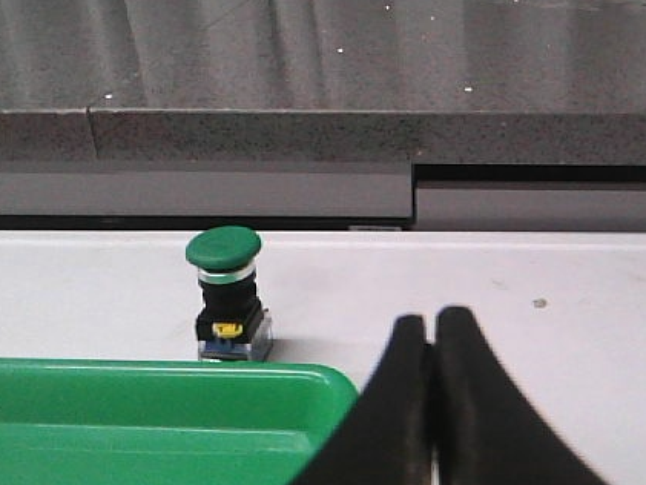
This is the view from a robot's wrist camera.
From the camera's perspective, should a hand pushing the green button seen at x=227, y=247 sideways toward the gripper start on its left or right side? left
To hold on to the part of the green tray seen at x=126, y=455 with a single half-width crop, which side should I cut away, right or left? right
If someone blew on the green tray seen at x=126, y=455 from the side facing the middle of the photo, which way would it drift in the image, left or right? left
